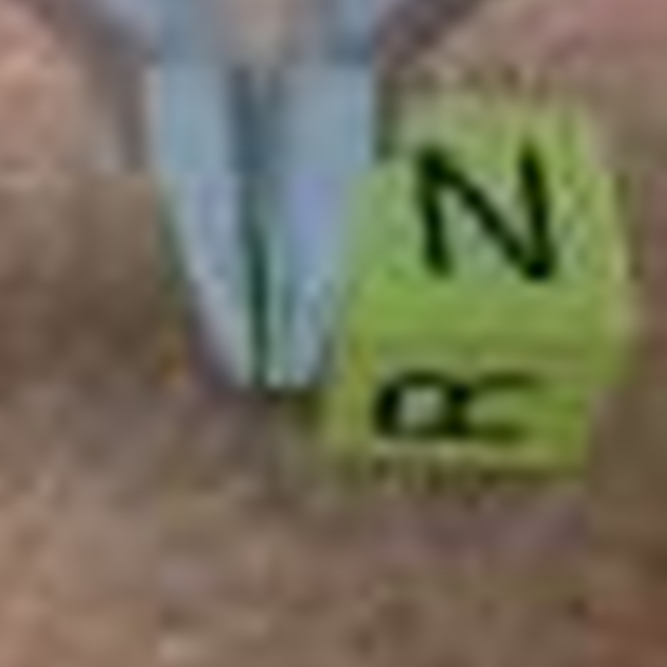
how about the yellow block at (473, 313), is it farther than 10 centimetres from the camera Yes.
What's the additional depth of the surface at (566, 206) compared with the surface at (206, 126) (cm)? 5 centimetres.
How far away does the surface at (380, 366) sit from the point where this was shot (cm)? 25 centimetres.
What is the distance between the camera and the surface at (233, 206) (cm)? 22 centimetres.
For this image, determine the depth of the surface at (526, 580). [cm] 18 centimetres.
